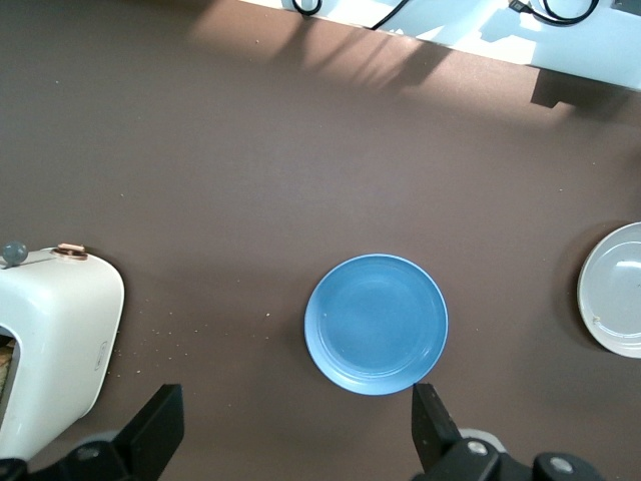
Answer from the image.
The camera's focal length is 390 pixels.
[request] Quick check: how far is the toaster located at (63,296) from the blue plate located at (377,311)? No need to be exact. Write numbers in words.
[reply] thirty-eight centimetres
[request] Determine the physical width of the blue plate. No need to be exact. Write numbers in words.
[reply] twenty centimetres
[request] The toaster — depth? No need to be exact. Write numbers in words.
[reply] forty centimetres
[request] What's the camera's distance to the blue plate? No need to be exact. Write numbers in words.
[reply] fifty-five centimetres
